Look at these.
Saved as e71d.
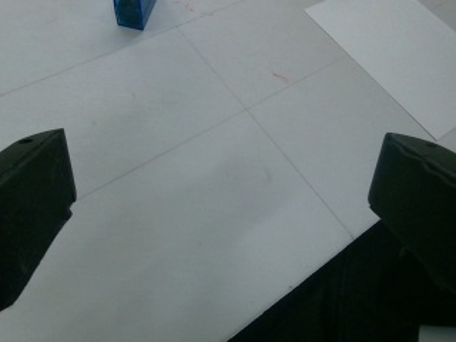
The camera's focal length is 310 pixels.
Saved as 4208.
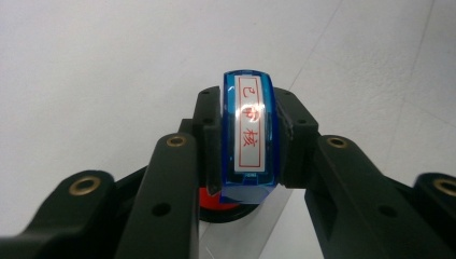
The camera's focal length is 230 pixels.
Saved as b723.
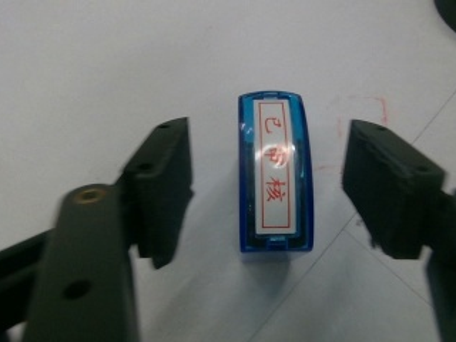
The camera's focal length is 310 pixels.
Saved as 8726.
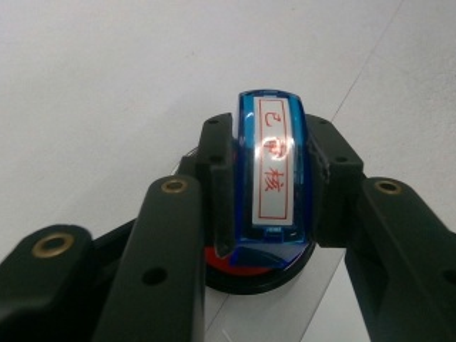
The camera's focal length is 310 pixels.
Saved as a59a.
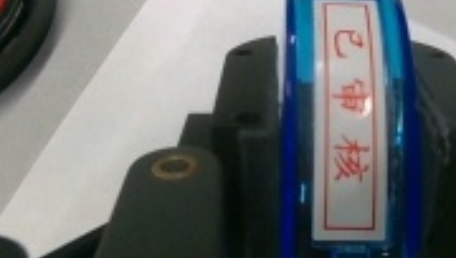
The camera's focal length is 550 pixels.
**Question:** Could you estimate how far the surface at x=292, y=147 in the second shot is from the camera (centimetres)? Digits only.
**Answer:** 8.4

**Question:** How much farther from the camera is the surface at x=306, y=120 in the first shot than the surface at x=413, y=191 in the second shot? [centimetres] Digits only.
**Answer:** 15.4

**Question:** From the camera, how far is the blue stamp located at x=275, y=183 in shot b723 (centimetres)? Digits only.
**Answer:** 8.0

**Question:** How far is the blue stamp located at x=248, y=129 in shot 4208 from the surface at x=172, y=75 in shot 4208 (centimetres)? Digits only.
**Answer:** 11.6

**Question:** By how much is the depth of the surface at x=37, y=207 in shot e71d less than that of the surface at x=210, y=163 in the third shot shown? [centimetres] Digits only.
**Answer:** 7.2

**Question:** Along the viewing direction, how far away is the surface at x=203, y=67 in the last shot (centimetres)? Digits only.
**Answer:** 14.3

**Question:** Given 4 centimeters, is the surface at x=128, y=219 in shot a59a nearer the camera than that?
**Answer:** No

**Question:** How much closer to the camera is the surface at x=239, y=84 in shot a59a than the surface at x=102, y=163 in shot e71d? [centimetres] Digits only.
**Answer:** 8.5

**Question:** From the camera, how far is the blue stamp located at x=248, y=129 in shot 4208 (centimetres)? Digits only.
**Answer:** 9.3

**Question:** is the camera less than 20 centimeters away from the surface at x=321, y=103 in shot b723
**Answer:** Yes

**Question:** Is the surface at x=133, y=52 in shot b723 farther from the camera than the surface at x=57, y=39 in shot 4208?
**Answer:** No

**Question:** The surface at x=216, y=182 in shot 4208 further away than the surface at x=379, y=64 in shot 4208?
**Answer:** No

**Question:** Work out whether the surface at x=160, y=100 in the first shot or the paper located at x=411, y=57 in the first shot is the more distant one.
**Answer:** paper located at x=411, y=57 in the first shot

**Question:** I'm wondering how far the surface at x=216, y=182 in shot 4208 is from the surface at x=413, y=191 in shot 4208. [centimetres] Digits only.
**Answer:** 6.3

